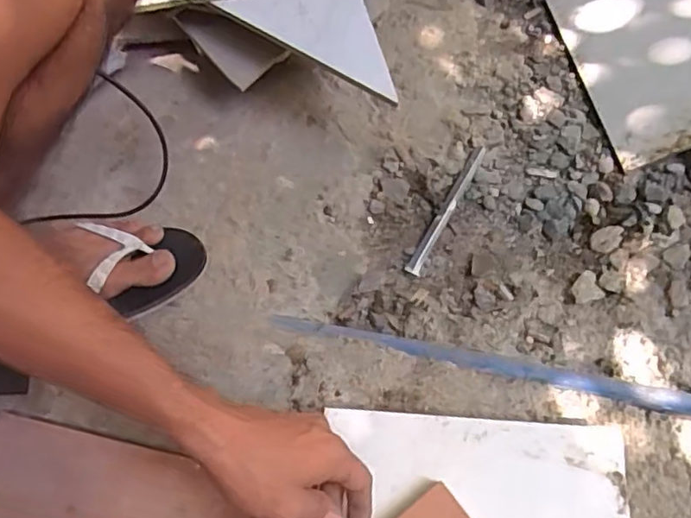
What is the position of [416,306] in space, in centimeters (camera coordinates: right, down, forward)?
(7.5, 4.9, 64.4)

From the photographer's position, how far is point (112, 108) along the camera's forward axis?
0.765 meters

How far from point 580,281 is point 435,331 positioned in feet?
0.528

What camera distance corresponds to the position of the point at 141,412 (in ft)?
1.311

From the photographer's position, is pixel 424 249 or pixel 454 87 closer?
pixel 424 249

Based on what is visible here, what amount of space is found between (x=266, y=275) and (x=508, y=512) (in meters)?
0.318

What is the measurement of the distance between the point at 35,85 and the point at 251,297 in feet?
0.987

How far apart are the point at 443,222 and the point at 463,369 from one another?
0.572 feet

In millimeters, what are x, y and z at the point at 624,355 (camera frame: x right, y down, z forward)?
(276, 95, 614)

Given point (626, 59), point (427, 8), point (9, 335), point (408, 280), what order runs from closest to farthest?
1. point (9, 335)
2. point (408, 280)
3. point (626, 59)
4. point (427, 8)

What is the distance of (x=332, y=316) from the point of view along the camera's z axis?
0.634 m

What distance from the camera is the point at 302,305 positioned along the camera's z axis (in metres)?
0.634

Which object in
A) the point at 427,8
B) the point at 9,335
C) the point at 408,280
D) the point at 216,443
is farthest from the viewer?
the point at 427,8

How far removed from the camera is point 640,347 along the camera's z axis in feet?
2.015

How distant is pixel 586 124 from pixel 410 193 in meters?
0.236

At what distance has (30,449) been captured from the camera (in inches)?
21.78

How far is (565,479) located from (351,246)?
30.6 cm

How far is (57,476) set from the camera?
542 millimetres

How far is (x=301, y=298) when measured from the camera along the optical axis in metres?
0.636

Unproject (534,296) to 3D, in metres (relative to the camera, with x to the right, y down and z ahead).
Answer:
(0.197, 0.039, 0.644)

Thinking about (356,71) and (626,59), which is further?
(626,59)

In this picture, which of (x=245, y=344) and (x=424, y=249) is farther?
(x=424, y=249)

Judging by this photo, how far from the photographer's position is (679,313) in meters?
0.638
